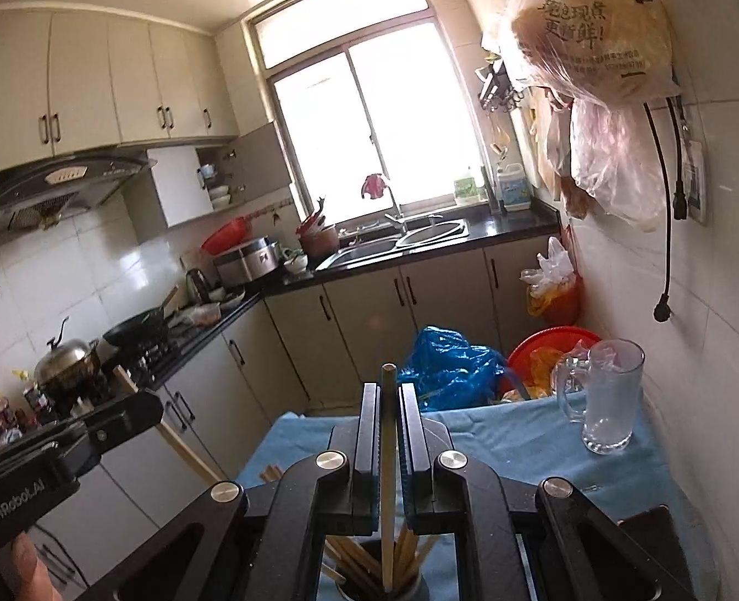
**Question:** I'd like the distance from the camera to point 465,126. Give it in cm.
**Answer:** 168 centimeters

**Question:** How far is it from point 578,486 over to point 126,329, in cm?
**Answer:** 153 centimeters

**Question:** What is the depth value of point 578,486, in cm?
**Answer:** 33 centimeters

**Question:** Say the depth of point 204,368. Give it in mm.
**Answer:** 1231 millimeters

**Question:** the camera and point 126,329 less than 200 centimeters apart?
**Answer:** Yes

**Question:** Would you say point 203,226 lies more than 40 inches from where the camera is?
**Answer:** Yes

